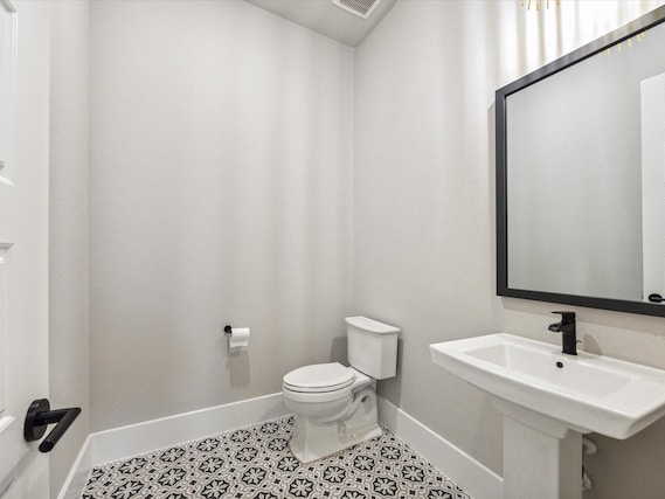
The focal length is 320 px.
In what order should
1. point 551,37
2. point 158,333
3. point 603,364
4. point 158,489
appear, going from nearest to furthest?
point 603,364 → point 551,37 → point 158,489 → point 158,333

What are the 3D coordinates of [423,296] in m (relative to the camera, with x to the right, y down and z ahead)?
(0.55, 0.28, 1.90)

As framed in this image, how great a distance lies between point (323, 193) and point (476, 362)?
170 centimetres

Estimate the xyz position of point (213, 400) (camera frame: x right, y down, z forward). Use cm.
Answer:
(-78, 99, 210)

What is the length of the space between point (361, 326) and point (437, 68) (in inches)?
64.8

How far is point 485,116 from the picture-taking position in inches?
61.7

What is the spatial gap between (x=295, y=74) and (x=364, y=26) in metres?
0.62

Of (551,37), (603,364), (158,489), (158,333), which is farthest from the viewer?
(158,333)

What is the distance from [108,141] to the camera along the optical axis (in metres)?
1.82

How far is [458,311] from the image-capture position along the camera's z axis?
1.68m

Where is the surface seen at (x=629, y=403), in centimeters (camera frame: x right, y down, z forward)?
(78, 41, 83)

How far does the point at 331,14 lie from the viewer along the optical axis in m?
2.26

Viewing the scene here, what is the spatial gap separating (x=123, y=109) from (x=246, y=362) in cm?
173

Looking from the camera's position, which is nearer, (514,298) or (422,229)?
(514,298)

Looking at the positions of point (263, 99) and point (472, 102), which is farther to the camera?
point (263, 99)

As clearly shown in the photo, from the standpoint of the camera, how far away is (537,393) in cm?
91

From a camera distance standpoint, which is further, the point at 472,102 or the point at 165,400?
the point at 165,400

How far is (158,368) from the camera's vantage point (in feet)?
6.39

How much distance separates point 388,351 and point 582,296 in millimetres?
1149

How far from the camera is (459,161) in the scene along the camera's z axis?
66.3 inches

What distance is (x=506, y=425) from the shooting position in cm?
116

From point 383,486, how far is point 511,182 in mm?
1621

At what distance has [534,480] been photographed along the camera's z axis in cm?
107
